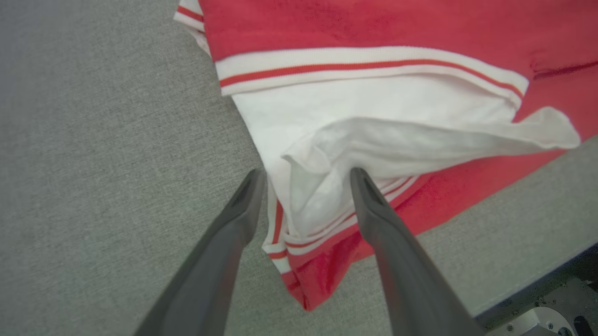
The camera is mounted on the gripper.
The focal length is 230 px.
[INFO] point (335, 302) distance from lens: 12.8 centimeters
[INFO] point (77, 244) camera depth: 12.5 centimeters
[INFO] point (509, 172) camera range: 13.2 centimeters
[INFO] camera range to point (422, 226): 12.7 centimeters
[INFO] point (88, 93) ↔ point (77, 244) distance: 9.3 centimeters
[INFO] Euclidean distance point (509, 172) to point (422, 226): 6.5 centimeters
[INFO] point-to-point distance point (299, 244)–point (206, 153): 7.4 centimeters
